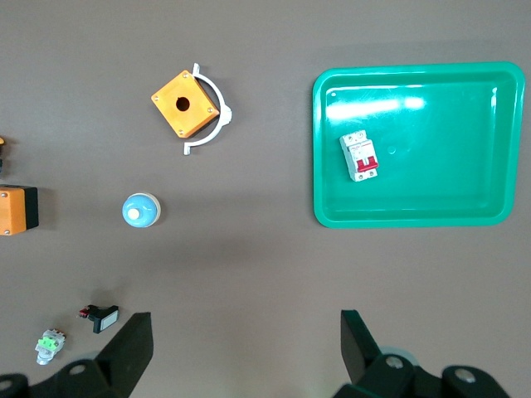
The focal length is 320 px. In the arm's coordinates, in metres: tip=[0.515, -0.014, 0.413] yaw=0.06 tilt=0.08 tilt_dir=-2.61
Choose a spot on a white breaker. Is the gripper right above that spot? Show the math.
White breaker: at (358, 148)
Where the gripper would land: (275, 198)
Gap right in the picture ≈ 0.132 m
Gap up in the picture ≈ 0.085 m
Picture right, in the arm's axes = (cos(yaw), sin(yaw)) = (cos(0.06), sin(0.06)) = (0.998, 0.060)
Picture up, in the arm's axes = (-sin(yaw), cos(yaw)) = (-0.060, 0.998)
Move = gap right · picture right + gap up · picture up = 0.132 · (0.998, 0.060) + 0.085 · (-0.060, 0.998) = (0.127, 0.093) m
Target = tip + move = (0.515, -0.014) + (0.127, 0.093) = (0.642, 0.079) m
Distance to move = √(0.127² + 0.093²) = 0.157 m
Lined up (within 0.02 m)? 0.157 ≥ 0.02, so no
